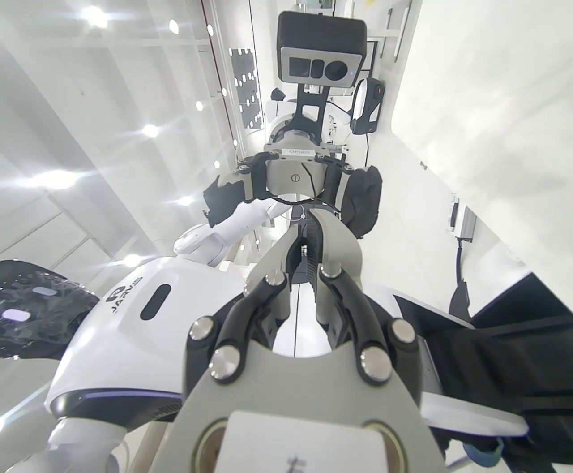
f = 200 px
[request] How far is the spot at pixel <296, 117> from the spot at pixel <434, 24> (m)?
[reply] Looks like 0.439 m.
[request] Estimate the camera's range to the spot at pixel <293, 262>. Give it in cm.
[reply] The camera is 10.5 cm from the spot at pixel <293, 262>.
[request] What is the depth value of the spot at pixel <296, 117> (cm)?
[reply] Estimated at 23.0 cm.
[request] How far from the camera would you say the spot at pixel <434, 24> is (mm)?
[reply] The camera is 412 mm from the spot at pixel <434, 24>.
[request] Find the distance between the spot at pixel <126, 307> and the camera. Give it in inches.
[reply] Roughly 13.9 in.
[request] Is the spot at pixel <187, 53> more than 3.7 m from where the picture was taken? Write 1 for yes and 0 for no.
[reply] 1
